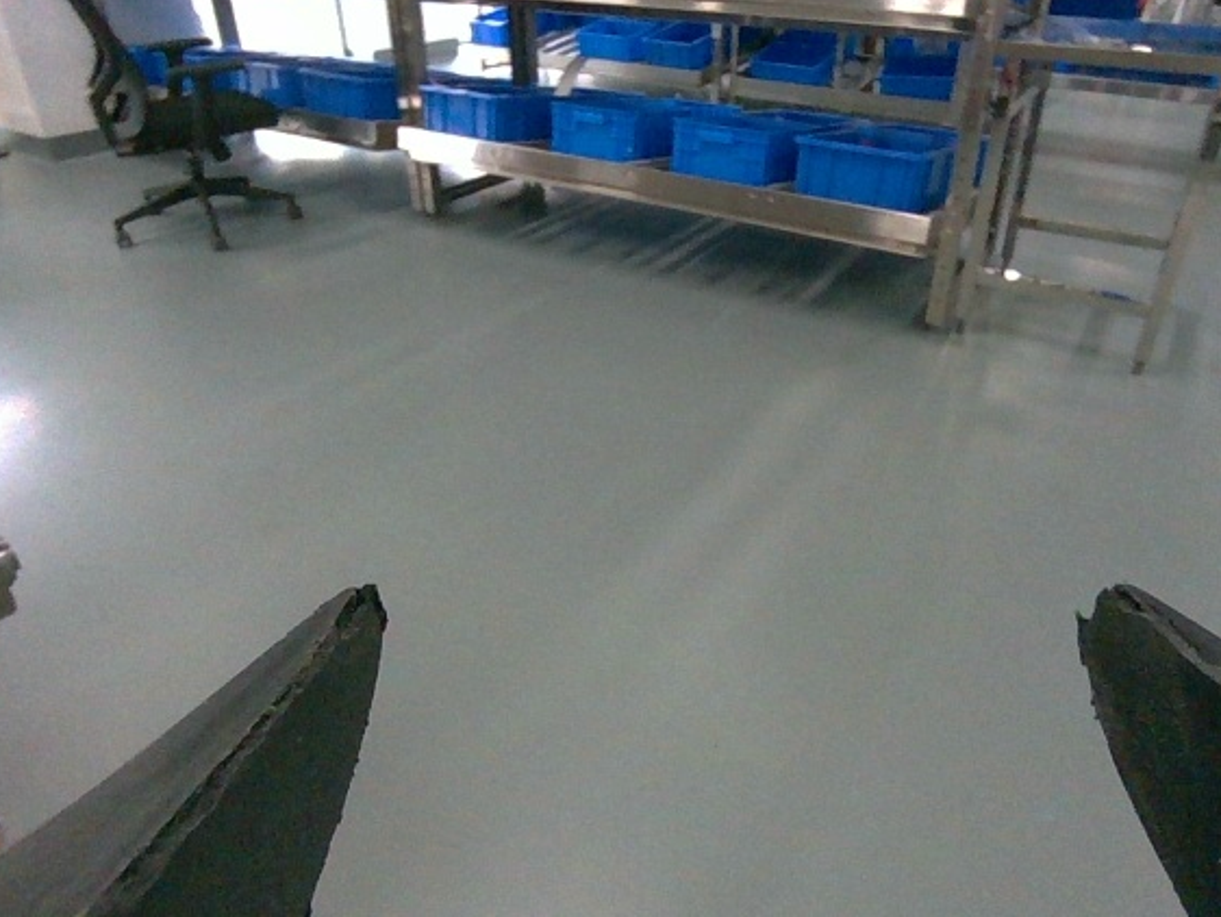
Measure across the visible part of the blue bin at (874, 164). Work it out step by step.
Actual span ≈ 40.3 cm
Opposite edges: (800, 157), (949, 173)
Apparent span = √((949 - 800)² + (173 - 157)²) = 150 px
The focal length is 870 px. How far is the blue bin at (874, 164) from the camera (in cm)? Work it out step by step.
Depth = focal length · actual span / apparent span = 870 · 40.3 / 150 = 233.7 cm
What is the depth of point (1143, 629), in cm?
9.1
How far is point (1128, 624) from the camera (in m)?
0.093
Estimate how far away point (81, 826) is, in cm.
6.5
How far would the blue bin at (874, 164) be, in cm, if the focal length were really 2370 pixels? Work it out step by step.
Depth = focal length · actual span / apparent span = 2370 · 40.3 / 150 = 636.7 cm
